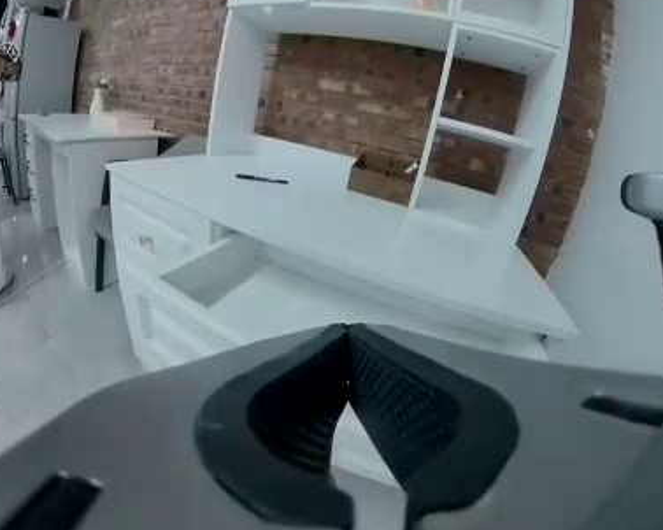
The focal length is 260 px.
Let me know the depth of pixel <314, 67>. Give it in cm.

Roughly 84.6 centimeters.

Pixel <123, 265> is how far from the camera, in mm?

The camera is 662 millimeters from pixel <123, 265>.

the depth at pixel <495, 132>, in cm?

It's about 51.7 centimeters away.

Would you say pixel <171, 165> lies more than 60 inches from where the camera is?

Nope.

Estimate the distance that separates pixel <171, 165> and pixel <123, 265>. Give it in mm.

It comes to 316 millimeters.

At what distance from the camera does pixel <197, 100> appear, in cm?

The depth is 110.1 centimeters.

